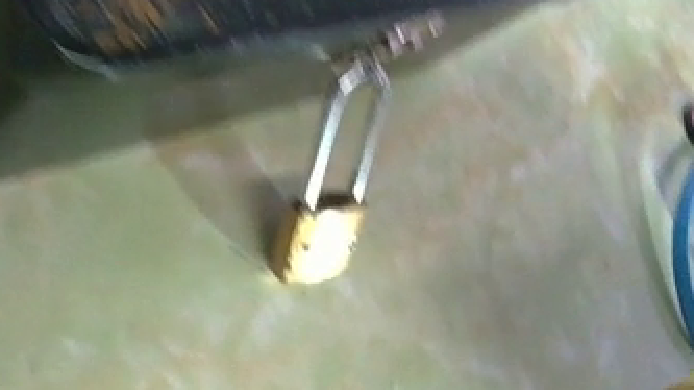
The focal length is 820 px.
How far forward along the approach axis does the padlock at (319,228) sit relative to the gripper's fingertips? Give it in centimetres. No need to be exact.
14 cm
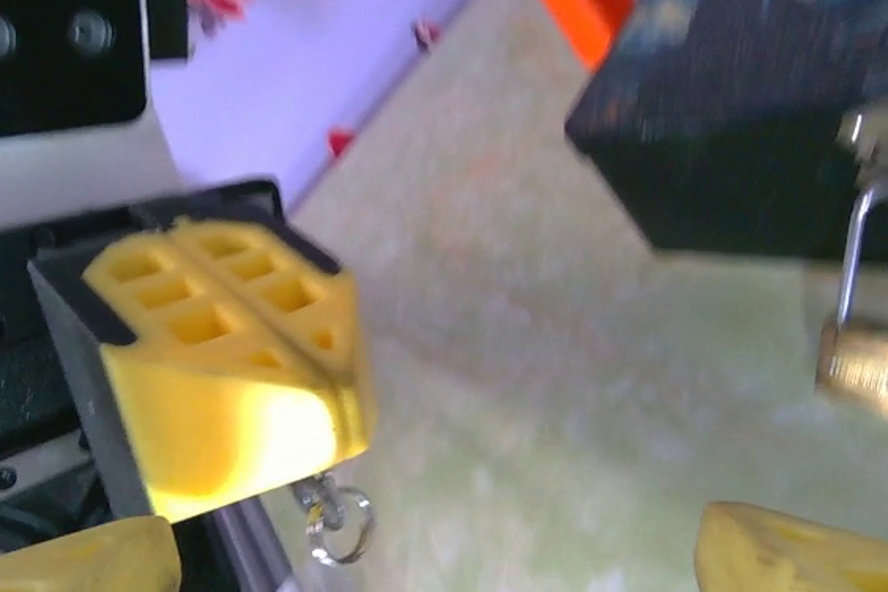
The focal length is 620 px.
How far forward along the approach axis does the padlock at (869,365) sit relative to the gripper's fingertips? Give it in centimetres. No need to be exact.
10 cm
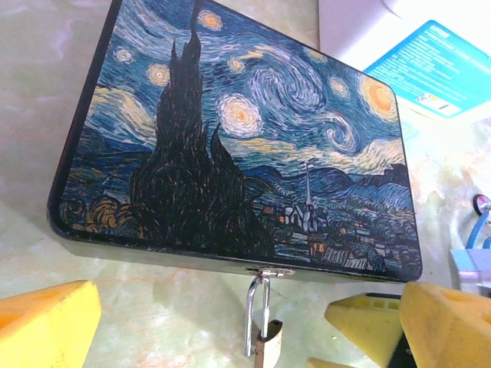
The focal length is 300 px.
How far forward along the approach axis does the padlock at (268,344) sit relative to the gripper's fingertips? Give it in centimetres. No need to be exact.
7 cm
